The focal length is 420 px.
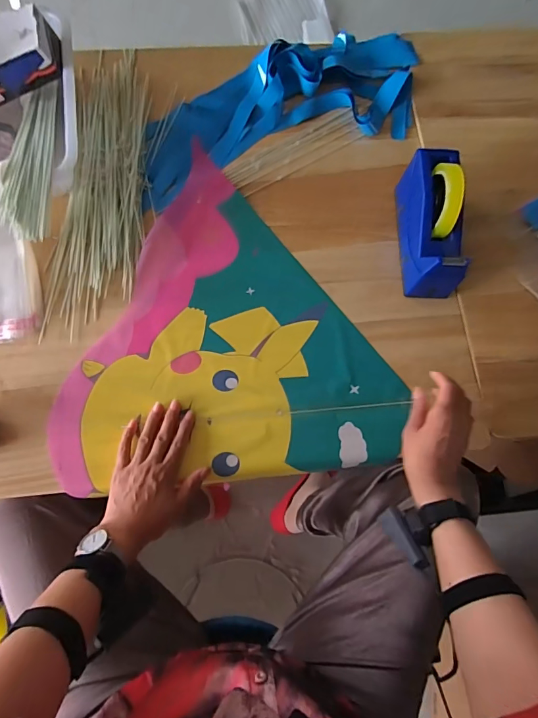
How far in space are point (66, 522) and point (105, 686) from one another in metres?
0.22

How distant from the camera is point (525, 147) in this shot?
0.76 m

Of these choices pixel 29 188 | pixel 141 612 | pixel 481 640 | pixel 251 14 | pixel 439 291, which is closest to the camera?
pixel 481 640

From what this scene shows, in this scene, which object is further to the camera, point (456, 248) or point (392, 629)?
point (456, 248)

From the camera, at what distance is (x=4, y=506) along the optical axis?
59.1 cm

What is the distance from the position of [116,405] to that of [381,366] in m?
0.39

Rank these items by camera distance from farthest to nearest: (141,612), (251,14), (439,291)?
1. (251,14)
2. (439,291)
3. (141,612)

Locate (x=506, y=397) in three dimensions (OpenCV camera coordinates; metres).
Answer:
(0.378, 0.062, 0.670)

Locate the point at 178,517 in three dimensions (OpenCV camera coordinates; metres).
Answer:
(-0.117, 0.206, 0.534)

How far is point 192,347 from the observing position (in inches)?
24.71

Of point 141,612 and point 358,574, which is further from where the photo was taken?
point 358,574

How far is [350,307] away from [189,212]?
30.0 centimetres

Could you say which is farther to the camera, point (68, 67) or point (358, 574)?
point (68, 67)

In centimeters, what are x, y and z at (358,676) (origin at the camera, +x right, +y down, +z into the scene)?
(10.8, 38.5, 49.2)

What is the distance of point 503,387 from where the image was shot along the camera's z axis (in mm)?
660

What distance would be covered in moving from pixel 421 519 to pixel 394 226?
47.0 centimetres

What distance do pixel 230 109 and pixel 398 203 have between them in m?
0.34

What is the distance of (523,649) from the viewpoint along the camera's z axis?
14.33 inches

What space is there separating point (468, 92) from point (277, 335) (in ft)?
1.96

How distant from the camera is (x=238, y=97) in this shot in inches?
29.90

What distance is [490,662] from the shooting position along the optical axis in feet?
1.24

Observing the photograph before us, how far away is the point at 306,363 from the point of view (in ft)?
2.08

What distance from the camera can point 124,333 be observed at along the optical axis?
62.5 cm
